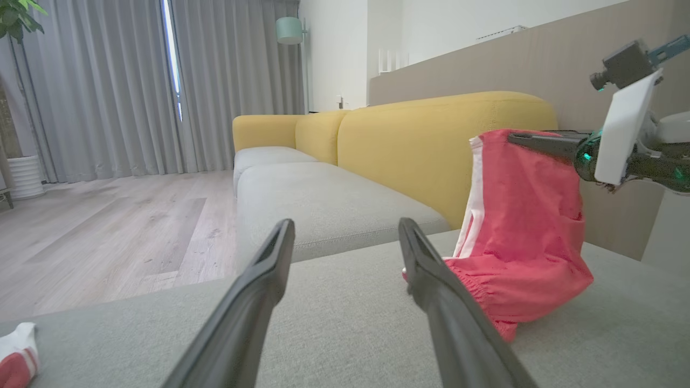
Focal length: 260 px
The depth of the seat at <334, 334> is 0.26 m.
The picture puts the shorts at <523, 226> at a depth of 0.30 m.
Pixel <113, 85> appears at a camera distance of 2.75 m.
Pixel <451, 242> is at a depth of 0.49 m.
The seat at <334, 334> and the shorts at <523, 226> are 0.25 m apart.
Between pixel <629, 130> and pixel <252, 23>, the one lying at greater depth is pixel <252, 23>.
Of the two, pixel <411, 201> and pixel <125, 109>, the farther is pixel <125, 109>.
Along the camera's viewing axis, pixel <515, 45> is 0.87 m out.
